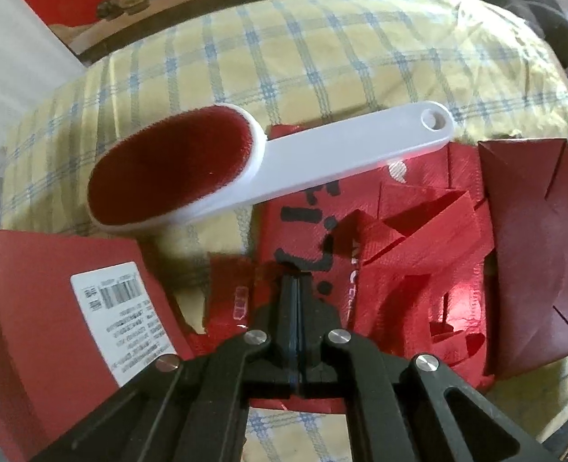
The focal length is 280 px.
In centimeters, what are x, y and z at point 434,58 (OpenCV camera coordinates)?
(11.1, -12.7, 15.7)

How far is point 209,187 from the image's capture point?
0.453 feet

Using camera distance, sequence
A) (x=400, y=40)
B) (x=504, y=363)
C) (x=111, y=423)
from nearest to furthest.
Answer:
(x=111, y=423)
(x=504, y=363)
(x=400, y=40)

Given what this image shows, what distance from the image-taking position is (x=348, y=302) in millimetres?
144

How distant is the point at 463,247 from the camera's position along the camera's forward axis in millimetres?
137

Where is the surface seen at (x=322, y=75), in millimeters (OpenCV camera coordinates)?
(25, -101, 162)

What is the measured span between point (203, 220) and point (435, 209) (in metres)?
0.13

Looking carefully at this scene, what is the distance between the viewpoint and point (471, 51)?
0.15 meters

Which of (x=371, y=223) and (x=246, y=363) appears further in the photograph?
(x=371, y=223)

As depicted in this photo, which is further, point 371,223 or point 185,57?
point 185,57

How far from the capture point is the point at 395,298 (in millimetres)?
141

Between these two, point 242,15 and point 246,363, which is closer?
point 246,363

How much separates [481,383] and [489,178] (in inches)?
5.42

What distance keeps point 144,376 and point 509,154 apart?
22.0 centimetres

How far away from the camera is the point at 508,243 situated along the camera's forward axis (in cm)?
13.4

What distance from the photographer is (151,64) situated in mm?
173

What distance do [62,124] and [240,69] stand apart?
0.17 meters

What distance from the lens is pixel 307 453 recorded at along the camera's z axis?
14.2cm

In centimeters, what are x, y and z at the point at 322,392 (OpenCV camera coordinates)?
(1.0, 4.4, 6.8)

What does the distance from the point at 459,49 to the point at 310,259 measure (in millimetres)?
201

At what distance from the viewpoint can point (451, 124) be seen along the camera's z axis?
0.14 metres

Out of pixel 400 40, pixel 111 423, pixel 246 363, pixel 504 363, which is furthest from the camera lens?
pixel 400 40

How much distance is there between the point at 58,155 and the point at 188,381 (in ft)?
0.73
